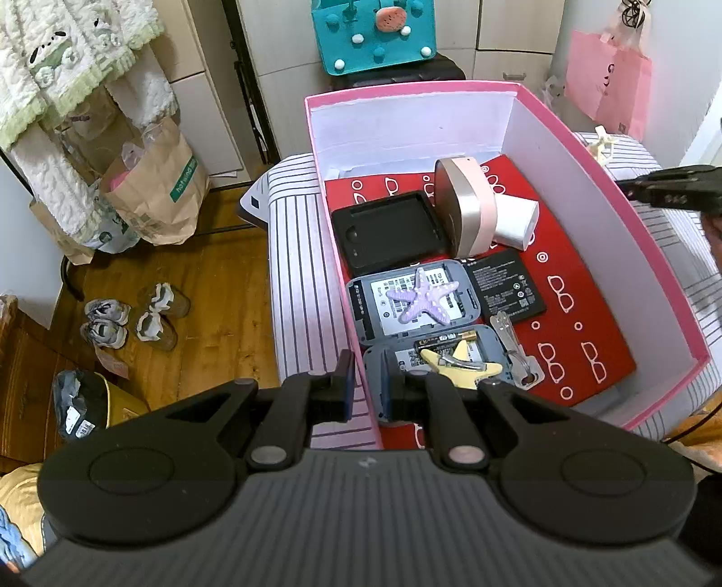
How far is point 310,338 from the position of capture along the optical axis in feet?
0.84

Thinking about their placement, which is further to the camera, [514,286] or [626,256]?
[514,286]

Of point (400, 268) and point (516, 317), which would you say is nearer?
point (516, 317)

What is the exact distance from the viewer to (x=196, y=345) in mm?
976

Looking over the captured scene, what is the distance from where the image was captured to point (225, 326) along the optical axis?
1003mm

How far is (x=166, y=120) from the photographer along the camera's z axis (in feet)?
2.83

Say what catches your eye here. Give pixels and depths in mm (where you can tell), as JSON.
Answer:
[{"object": "black phone case", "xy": [388, 233], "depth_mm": 279}, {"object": "battery", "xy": [505, 284], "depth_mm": 249}, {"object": "pink box", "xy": [668, 280]}, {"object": "purple starfish", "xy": [424, 300], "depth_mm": 240}, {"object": "pink-gold round case", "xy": [469, 207], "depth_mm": 226}, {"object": "yellow starfish", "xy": [460, 366], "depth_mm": 205}]

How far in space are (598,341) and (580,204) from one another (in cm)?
11.1

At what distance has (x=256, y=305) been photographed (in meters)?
1.03

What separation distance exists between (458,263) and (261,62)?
903 mm

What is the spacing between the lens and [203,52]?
80.8 centimetres

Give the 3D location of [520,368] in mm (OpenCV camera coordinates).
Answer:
(107, 62, 207)

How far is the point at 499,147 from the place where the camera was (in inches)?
12.86

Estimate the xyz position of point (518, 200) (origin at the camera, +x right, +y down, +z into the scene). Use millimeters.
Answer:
(133, -67, 263)

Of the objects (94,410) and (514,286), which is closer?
(514,286)

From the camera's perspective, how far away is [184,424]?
62mm

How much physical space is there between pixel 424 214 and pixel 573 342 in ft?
0.54

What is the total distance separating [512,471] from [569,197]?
0.27 m
